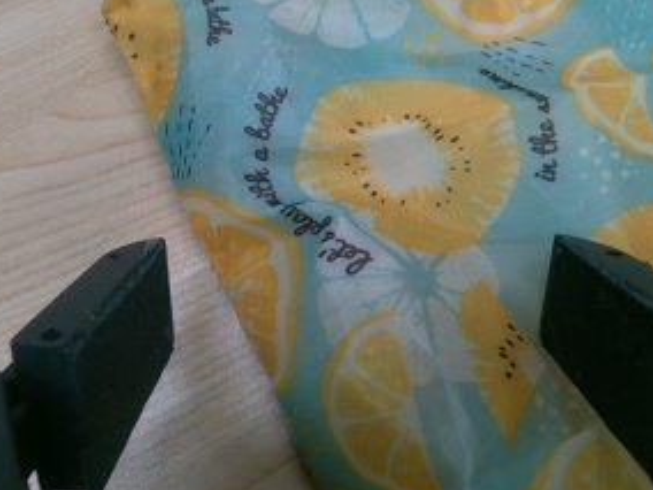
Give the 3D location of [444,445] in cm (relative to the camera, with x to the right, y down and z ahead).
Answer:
(2.1, 3.5, 8.9)

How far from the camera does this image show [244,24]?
0.347 ft

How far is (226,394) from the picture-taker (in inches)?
4.35

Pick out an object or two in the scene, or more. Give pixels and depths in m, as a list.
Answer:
- bag (463, 157): 0.102 m

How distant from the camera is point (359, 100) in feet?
0.342

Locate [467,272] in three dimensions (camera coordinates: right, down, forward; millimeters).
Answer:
(27, 5, 96)

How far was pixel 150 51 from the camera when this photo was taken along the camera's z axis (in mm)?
108

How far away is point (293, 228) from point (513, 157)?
0.154 ft

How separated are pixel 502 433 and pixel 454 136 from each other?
5.7cm

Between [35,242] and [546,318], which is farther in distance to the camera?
[35,242]

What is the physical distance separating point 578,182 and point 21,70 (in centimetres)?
14.0

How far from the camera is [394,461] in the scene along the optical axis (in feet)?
0.292

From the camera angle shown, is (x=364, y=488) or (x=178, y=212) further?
(x=178, y=212)

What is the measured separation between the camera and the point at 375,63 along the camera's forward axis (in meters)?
0.108

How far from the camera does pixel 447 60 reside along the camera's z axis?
0.362ft

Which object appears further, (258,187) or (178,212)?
(178,212)

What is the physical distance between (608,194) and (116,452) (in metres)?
0.100

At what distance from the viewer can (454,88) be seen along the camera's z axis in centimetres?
10.7
